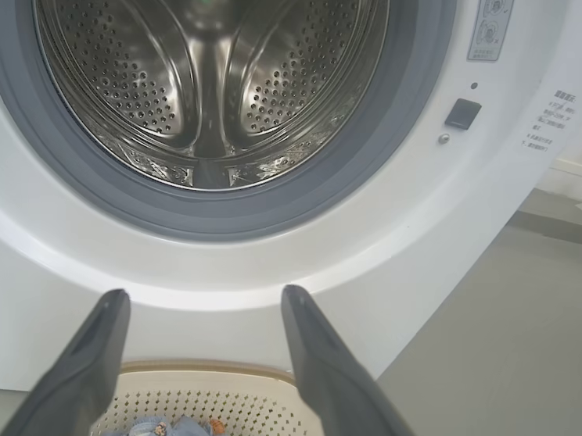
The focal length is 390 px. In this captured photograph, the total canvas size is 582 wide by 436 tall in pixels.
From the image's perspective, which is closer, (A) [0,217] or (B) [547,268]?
(A) [0,217]

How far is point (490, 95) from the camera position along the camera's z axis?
32.5 centimetres

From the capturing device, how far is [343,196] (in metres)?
0.357

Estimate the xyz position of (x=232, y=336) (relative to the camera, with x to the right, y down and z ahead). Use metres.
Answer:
(-0.064, 0.132, 0.423)

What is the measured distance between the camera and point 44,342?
0.373 metres

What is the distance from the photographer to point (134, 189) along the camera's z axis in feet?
1.045

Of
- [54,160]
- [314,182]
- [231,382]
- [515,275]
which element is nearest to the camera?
[54,160]

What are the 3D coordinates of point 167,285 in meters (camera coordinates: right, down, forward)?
(-0.124, 0.069, 0.376)

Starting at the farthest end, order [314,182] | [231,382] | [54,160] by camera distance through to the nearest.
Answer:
[231,382], [314,182], [54,160]

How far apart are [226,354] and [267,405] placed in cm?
9.2

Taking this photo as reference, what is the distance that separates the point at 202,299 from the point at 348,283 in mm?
148

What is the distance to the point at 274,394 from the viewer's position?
0.467 metres

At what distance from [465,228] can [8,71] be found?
1.279 feet

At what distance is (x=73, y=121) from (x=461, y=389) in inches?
28.77

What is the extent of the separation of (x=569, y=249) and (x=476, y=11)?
1294 millimetres

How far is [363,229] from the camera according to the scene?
0.380 m

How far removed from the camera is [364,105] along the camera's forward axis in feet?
1.056

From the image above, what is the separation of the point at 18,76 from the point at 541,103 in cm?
37.2

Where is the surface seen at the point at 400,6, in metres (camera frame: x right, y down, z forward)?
(0.072, -0.142, 0.280)

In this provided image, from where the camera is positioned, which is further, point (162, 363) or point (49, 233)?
point (162, 363)

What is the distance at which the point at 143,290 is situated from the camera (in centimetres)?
36.9

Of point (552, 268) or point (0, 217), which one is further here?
point (552, 268)

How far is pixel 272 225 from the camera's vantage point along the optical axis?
360 mm
